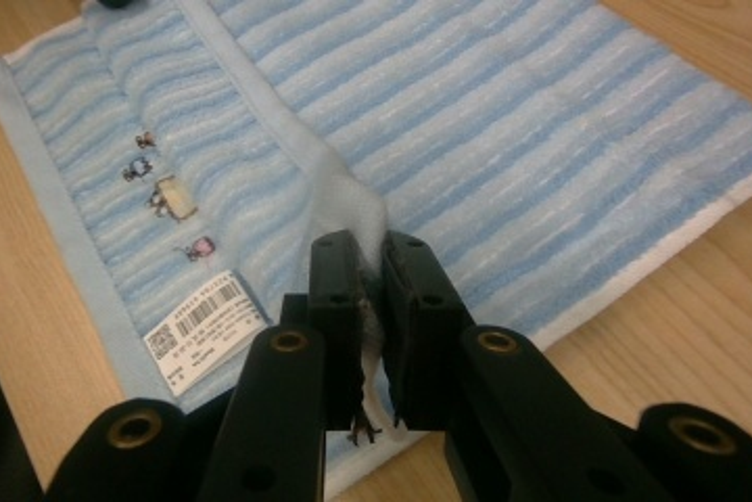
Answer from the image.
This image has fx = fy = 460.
the white barcode label @ (212, 325) longest visible dimension:
4.1 cm
measured depth of the white barcode label @ (212, 325):
16.9 cm
